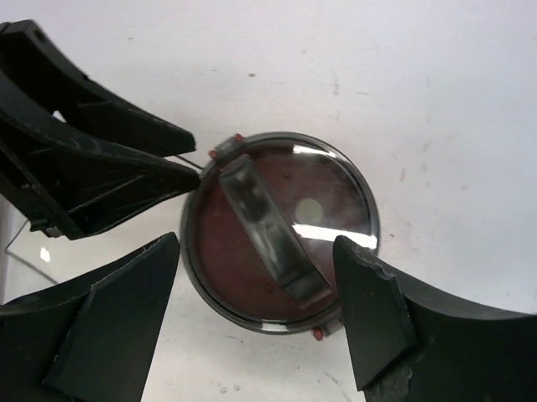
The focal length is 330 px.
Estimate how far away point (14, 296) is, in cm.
44.0
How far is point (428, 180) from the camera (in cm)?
35.8
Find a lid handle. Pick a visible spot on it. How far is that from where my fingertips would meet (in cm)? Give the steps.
Where the fingertips would meet: pixel (254, 242), depth ~ 14.9 cm
Lid handle: pixel (297, 275), depth ~ 19.4 cm
Ahead = object depth - fingertip depth = 19.4 - 14.9 = 4.5 cm
Right of the fingertips ~ 2.3 cm
Down from the fingertips ~ 2.5 cm
Straight-line distance = sqrt(ahead**2 + right**2 + down**2) = sqrt(4.5**2 + 2.3**2 + 2.5**2) = 5.6 cm
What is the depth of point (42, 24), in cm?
53.7
